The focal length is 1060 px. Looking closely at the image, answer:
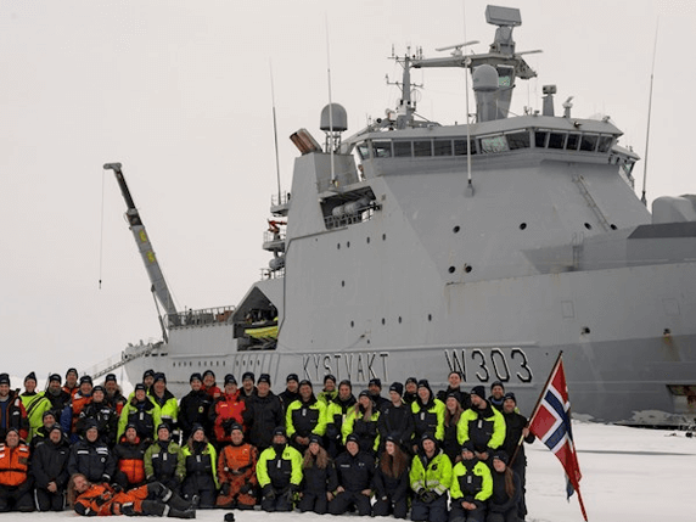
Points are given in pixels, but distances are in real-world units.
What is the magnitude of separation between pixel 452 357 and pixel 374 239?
3578 mm

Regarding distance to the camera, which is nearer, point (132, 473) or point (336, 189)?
point (132, 473)

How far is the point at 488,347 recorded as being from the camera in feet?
64.3

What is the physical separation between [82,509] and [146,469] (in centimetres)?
86

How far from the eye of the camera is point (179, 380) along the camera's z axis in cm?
3367

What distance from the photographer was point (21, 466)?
979cm

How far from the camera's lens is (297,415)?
10.3 meters

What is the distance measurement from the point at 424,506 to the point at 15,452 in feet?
12.6

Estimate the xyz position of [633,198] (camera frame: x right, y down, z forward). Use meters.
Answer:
(5.93, -1.29, 22.46)

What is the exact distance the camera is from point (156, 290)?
36304 millimetres

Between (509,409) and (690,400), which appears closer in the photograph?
(509,409)

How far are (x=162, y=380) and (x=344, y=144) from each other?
14.5 m

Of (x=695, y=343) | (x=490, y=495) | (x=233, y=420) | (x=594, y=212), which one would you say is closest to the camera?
(x=490, y=495)

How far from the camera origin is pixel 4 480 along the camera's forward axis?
31.8 feet

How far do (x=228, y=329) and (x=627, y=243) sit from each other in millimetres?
14740

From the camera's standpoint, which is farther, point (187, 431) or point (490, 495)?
point (187, 431)

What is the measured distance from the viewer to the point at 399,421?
9906mm

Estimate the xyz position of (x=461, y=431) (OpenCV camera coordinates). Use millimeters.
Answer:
(994, 1493, 9331)

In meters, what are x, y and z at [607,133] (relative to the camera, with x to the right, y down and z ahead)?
(5.39, -2.65, 22.38)

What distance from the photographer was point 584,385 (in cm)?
1863

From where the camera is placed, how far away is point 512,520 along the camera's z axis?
8756 mm

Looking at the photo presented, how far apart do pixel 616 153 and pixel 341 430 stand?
14.4 m

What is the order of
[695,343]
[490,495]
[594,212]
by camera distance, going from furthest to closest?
[594,212], [695,343], [490,495]
